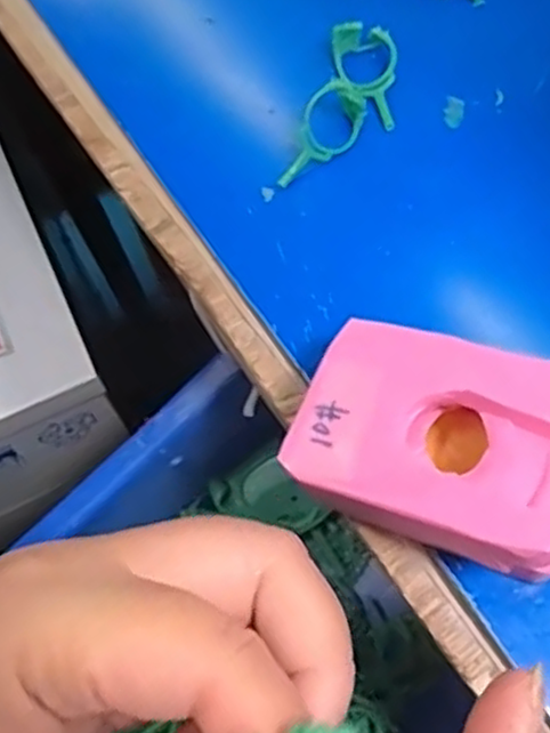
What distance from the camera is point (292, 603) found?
159mm

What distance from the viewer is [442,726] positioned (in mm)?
310

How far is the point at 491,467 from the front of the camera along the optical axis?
0.178 meters

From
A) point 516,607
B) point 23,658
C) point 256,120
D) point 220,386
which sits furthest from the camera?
point 220,386

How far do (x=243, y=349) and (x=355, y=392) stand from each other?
0.055m

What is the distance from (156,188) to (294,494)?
5.92 inches

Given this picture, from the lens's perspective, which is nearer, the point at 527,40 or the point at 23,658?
the point at 23,658

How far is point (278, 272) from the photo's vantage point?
0.248 m

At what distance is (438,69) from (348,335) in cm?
12.9

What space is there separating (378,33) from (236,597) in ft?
0.676

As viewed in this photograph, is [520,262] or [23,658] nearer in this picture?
[23,658]

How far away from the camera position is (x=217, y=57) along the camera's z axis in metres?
0.290

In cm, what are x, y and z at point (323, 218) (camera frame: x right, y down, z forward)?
(1.6, -4.8, 25.5)

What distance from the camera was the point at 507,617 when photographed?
0.199 metres

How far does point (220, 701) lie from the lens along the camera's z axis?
13.7cm

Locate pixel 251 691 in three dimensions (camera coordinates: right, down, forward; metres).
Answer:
(-0.004, 0.055, 0.139)

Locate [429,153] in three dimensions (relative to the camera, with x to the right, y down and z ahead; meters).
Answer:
(0.053, -0.073, 0.264)

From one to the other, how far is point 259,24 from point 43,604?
0.758ft

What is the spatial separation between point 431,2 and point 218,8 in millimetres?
82

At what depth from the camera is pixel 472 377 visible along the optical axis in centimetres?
18.4

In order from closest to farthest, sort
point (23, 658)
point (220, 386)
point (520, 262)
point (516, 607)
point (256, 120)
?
1. point (23, 658)
2. point (516, 607)
3. point (520, 262)
4. point (256, 120)
5. point (220, 386)

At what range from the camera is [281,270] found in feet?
0.813

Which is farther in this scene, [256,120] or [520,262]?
[256,120]
